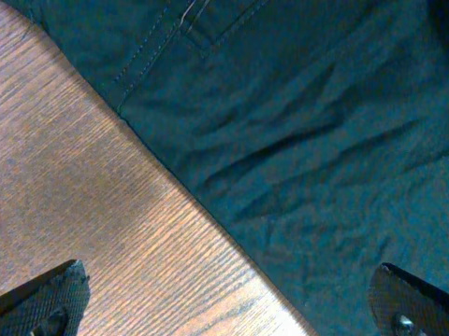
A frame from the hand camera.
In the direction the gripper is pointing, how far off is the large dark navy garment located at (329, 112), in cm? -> 13.1 centimeters ahead.
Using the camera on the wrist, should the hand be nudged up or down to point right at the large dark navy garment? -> Up, in the camera frame.
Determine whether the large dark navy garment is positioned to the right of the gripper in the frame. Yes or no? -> Yes.
